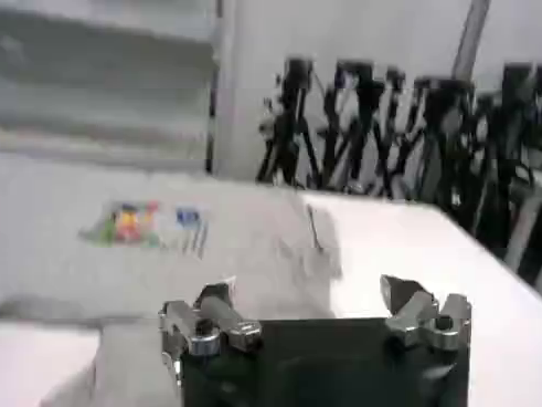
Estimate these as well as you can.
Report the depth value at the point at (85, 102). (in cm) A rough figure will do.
116 cm

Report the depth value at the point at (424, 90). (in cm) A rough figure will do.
128 cm

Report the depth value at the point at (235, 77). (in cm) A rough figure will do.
158 cm

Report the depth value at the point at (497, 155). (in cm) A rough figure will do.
123 cm

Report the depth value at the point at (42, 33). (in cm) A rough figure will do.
130 cm

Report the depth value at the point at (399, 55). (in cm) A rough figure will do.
161 cm

